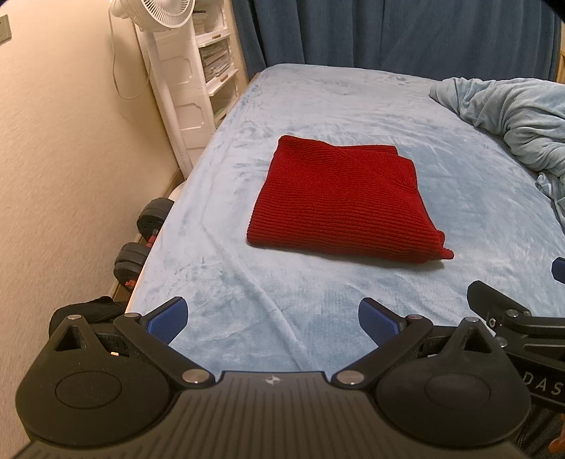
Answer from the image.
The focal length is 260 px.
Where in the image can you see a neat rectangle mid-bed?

(353, 106)

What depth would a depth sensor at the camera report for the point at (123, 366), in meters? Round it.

0.06 metres

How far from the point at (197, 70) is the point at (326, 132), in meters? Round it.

0.62 metres

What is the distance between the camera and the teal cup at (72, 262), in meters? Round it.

no teal cup in view

